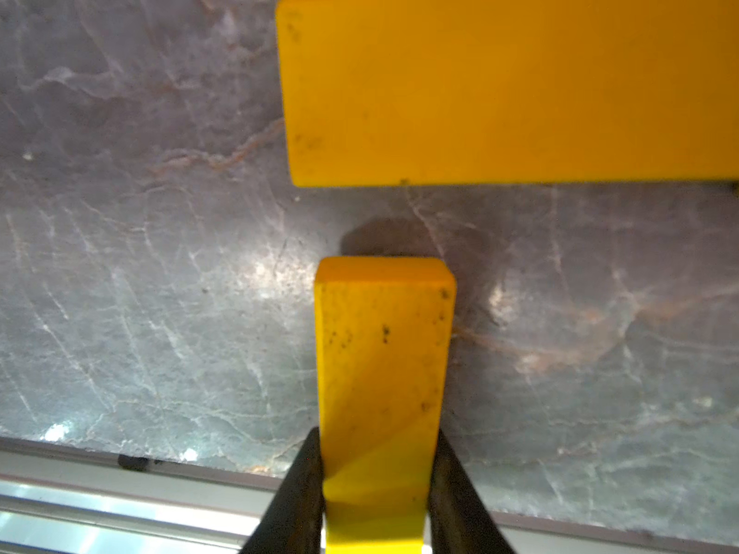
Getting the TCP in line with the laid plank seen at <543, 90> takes 3 cm right and 9 cm up.
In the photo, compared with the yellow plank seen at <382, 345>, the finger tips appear lower.
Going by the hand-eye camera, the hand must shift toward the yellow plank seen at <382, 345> up.
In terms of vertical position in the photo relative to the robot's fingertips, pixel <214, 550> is further down.
